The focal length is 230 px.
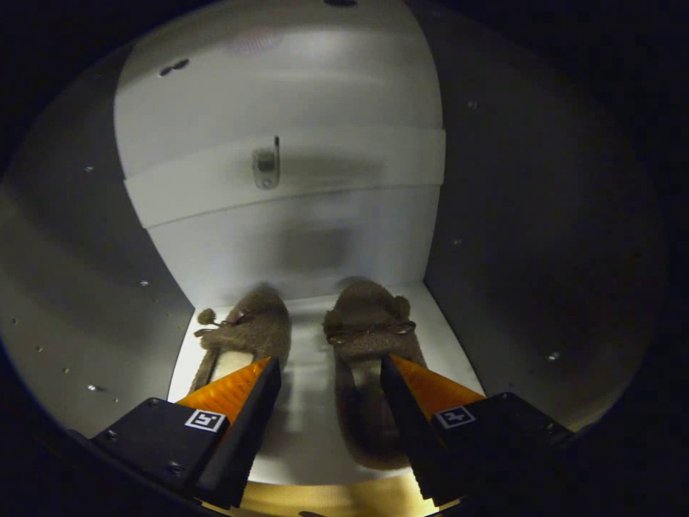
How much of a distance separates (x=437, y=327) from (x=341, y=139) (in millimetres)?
257

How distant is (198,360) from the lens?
0.736 feet

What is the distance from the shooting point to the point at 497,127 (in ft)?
0.385

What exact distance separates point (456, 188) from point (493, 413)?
0.215 m

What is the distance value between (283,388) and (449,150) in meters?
0.320

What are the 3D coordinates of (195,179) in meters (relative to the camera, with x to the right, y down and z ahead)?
(-0.147, -0.093, 0.189)

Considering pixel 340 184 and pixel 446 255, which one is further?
pixel 446 255

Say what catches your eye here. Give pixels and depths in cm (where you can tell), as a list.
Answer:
- home shoe cabinet (82,286)
- white shelf (311,373): 21.6 cm

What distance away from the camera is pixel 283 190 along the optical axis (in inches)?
8.52

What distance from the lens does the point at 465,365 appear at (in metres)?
0.209

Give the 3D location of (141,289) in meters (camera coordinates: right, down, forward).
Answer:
(-0.228, 0.037, 0.191)

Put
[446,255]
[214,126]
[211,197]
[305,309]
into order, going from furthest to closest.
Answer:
[305,309], [446,255], [211,197], [214,126]

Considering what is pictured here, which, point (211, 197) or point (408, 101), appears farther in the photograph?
point (211, 197)

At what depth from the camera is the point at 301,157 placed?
0.197 meters

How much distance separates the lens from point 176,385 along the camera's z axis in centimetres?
18.4

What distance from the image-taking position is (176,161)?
170mm

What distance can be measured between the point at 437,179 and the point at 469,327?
7.16 inches

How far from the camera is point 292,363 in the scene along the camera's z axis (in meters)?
0.225
